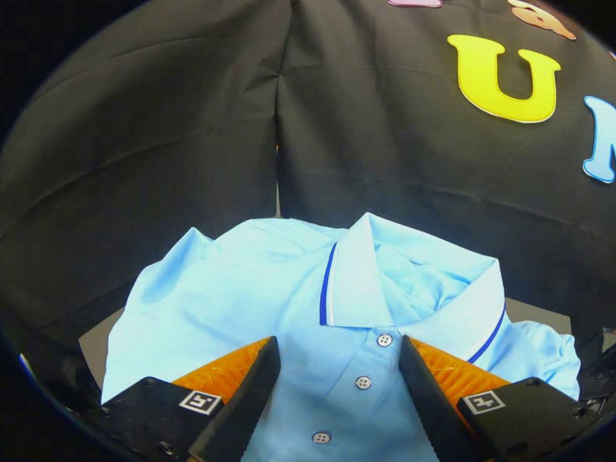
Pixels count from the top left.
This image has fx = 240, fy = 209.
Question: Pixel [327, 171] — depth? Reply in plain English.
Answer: The range from the camera to pixel [327, 171] is 643 millimetres.

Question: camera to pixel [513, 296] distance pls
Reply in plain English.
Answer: From the look of it, pixel [513, 296] is 521 millimetres from the camera.

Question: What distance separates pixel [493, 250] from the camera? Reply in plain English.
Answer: Looking through the camera, pixel [493, 250] is about 532 millimetres away.

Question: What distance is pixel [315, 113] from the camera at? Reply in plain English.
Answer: Pixel [315, 113] lies at roughly 581 millimetres from the camera.

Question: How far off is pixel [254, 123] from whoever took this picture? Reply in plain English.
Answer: Relative to the camera, pixel [254, 123] sits at a depth of 577 millimetres.

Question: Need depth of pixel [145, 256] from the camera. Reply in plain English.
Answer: The picture puts pixel [145, 256] at a depth of 515 millimetres.

